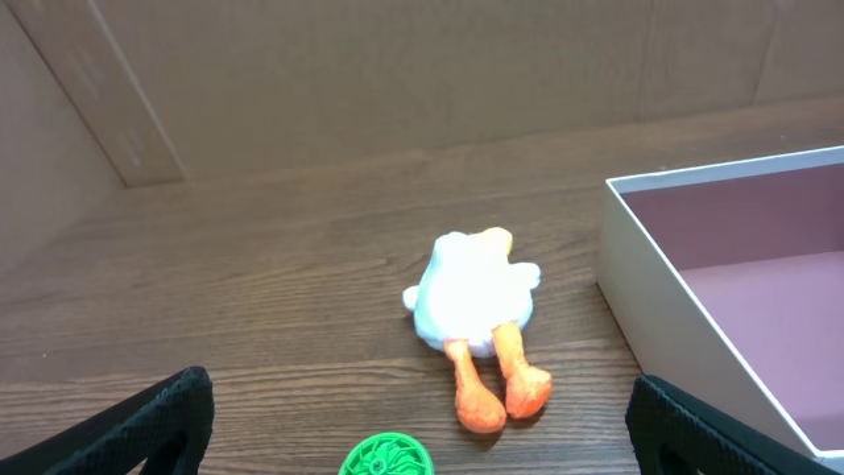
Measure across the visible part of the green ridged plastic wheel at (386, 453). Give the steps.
True size ~ 4.4 cm
Opposite edges: (348, 453), (427, 453)
Size in the image = 427 - 348 = 79 px
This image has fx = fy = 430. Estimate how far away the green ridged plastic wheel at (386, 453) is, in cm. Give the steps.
Depth = focal length * true size / size in the image = 430 * 4.4 / 79 = 23.9 cm
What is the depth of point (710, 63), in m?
0.531
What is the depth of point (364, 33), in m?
0.526
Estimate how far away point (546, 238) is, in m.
0.397
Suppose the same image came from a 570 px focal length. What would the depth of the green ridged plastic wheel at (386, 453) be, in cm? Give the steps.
Depth = focal length * true size / size in the image = 570 * 4.4 / 79 = 31.7 cm
